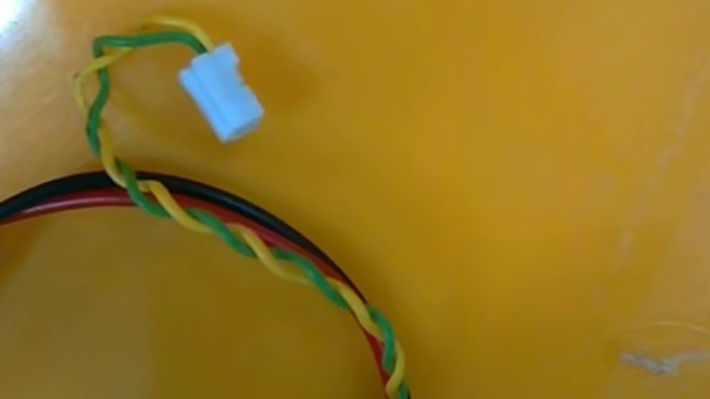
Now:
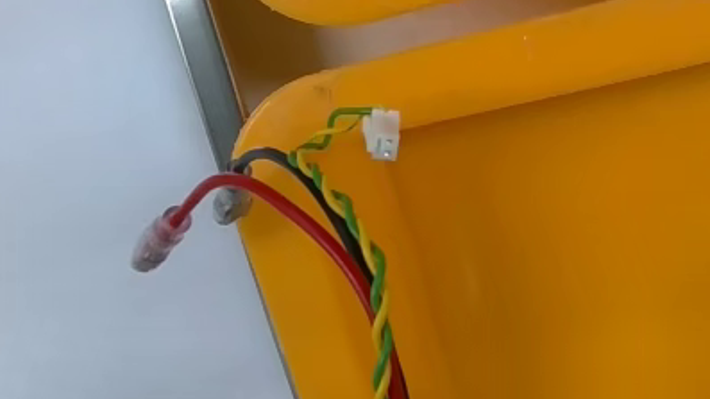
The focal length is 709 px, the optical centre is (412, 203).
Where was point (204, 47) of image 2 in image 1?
out of view
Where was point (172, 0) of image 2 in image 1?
out of view
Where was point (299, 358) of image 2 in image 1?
out of view
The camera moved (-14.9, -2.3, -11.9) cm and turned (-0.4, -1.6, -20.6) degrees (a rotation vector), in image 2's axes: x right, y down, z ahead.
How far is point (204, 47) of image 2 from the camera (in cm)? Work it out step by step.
Same point in image 1: out of view, so can't triangulate
Depth ≈ 18.1 cm
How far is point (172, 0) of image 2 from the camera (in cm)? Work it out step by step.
Same point in image 1: out of view, so can't triangulate
Depth ≈ 17.8 cm
